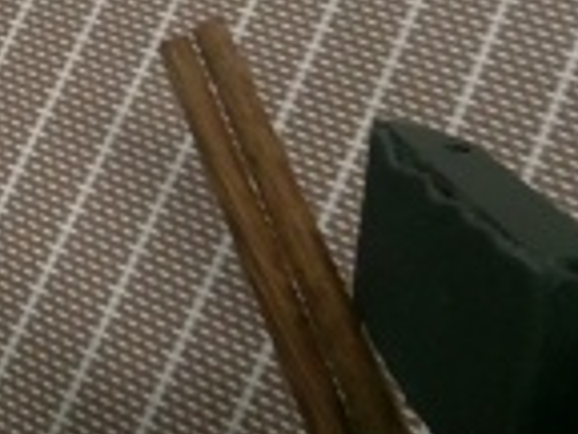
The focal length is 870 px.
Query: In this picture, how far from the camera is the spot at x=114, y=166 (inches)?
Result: Somewhere near 6 in.
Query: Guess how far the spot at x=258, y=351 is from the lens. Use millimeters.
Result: Looks like 144 mm.
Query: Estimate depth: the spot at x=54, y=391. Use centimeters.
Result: 14 cm from the camera.
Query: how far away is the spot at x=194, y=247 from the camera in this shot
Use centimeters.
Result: Somewhere near 15 cm.
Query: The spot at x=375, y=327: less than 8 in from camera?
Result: Yes.
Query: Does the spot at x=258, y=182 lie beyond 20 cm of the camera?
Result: No.
